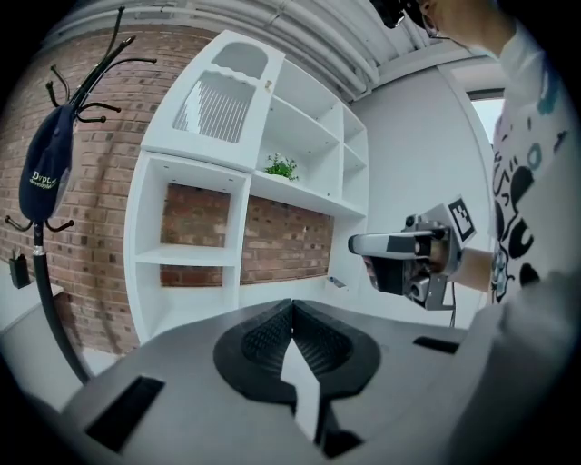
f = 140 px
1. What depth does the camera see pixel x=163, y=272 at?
45.7 cm.
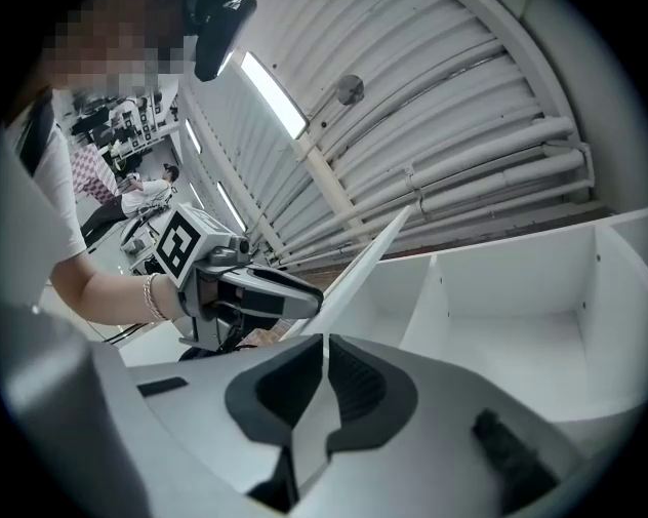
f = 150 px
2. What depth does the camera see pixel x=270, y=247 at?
369.5 cm.
